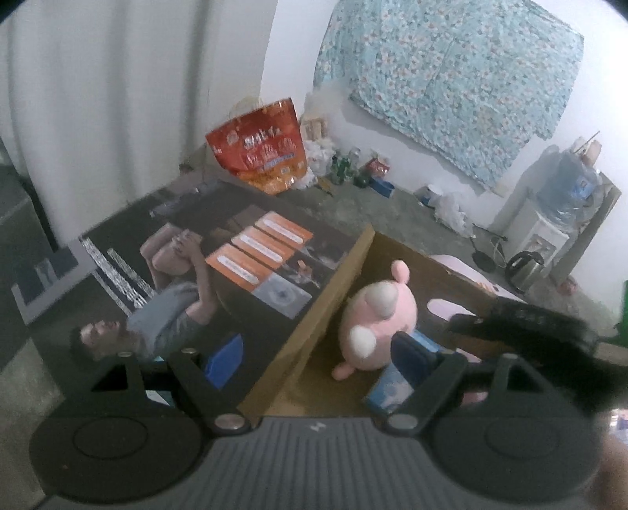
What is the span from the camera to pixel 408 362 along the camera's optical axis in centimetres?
11.3

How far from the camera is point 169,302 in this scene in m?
0.389

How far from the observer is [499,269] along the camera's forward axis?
4.481ft

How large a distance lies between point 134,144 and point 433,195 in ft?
5.013

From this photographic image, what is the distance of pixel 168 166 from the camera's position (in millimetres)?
1071

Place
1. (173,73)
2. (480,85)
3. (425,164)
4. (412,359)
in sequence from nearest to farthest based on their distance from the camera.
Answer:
(412,359)
(173,73)
(480,85)
(425,164)

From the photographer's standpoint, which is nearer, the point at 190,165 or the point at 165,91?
the point at 165,91

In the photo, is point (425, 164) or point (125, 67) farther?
point (425, 164)

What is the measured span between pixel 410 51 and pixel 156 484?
1.720 meters

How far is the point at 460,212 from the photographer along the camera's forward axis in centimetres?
154.9

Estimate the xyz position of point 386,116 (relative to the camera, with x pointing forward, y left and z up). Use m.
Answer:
(1.458, -0.387, 0.851)

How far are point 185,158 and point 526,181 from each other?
1.813m

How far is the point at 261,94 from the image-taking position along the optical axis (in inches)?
42.94

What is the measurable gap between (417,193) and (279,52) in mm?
1131

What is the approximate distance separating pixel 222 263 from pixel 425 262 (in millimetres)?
313

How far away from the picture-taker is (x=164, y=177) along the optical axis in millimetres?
1079

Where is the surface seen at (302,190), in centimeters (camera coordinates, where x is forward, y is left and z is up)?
(144.9, 7.9, 39.3)

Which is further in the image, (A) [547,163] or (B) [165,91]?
(A) [547,163]

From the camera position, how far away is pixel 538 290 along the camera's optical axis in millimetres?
1341

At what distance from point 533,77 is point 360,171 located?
1.195m

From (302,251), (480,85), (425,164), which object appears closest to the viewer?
(302,251)

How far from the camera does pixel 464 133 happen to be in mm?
1343

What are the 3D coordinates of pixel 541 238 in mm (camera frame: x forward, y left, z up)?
(1254, -1223, 166)
